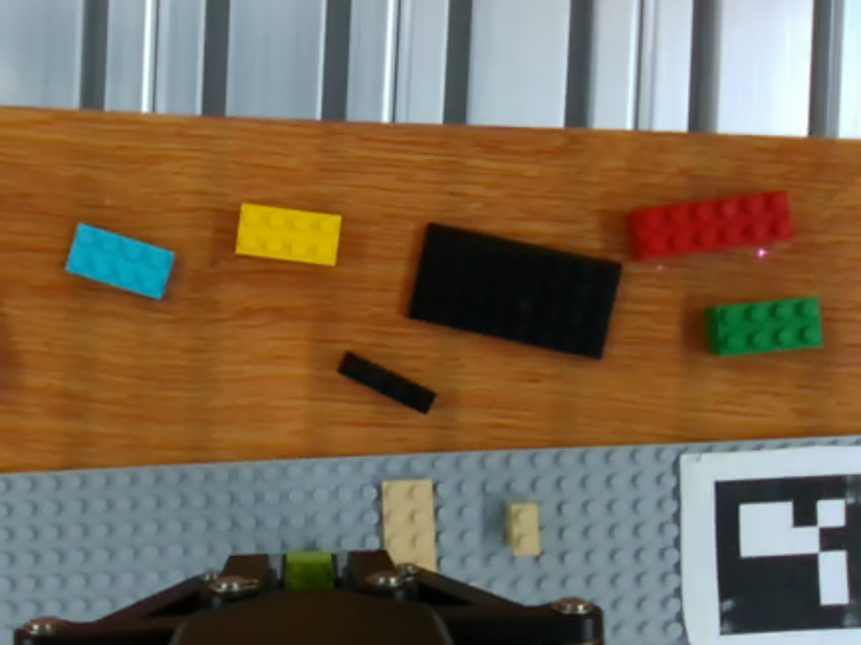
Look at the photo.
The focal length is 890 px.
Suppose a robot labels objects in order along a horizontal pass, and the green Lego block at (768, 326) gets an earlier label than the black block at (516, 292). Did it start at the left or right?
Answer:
right
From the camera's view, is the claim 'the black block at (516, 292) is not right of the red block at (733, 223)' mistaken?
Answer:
no
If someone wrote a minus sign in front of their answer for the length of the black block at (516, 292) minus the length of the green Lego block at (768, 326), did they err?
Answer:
yes
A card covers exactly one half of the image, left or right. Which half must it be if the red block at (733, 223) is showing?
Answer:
left
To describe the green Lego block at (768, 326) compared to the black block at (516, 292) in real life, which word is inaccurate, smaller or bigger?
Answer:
bigger
